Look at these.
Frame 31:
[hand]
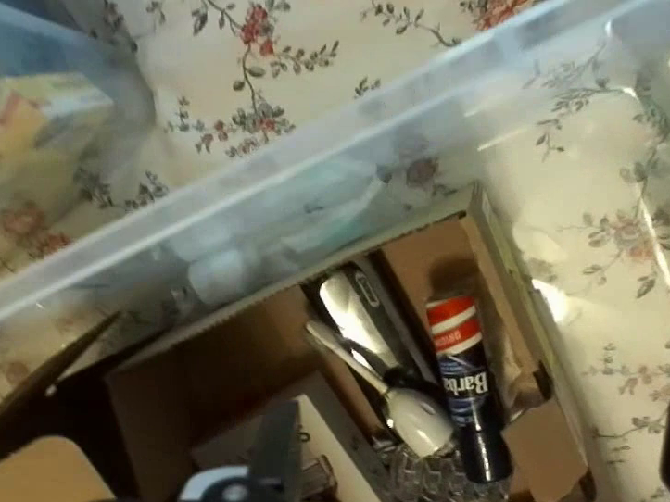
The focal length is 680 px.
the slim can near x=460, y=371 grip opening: 1.2 in.
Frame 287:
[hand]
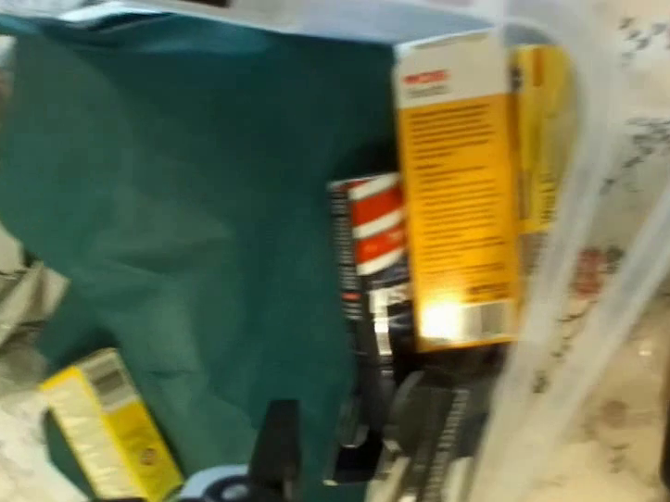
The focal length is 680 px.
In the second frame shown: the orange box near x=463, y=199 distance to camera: 11.9 in.
